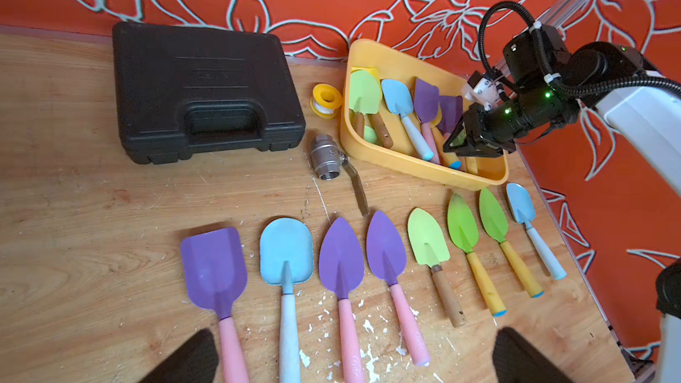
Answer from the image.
How far the fingers are from the purple shovel at (341, 265)?
Answer:
The gap is 13.2 inches.
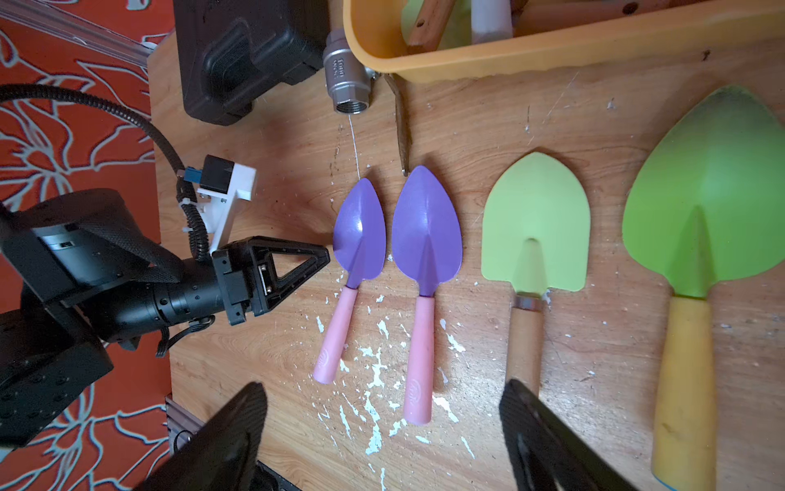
How far the fingers are from the wooden handle at (426, 17)?
Answer:
The gap is 9.0 inches.
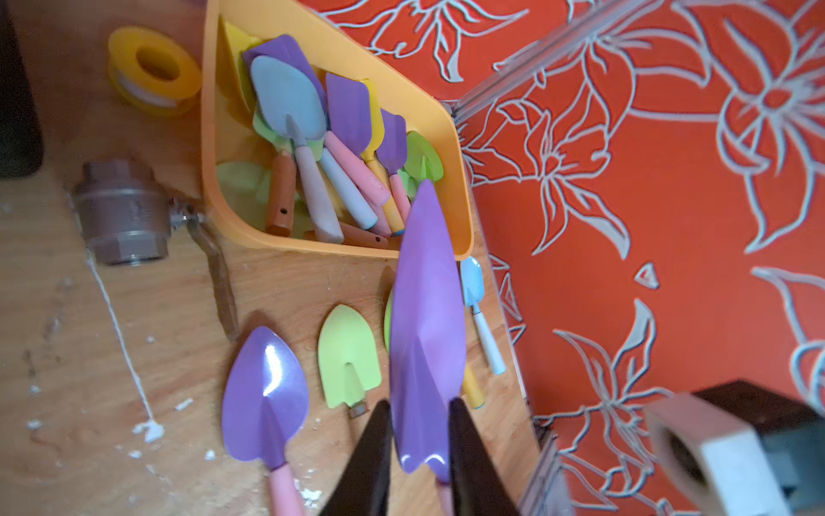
How far the fingers are from the storage box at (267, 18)?
Answer:
The gap is 14.3 inches.
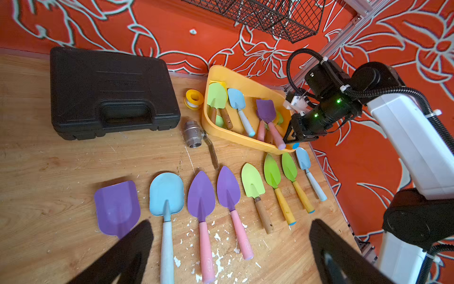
How far the fingers are from the purple shovel at (201, 195)?
Answer:
The gap is 12.9 inches.
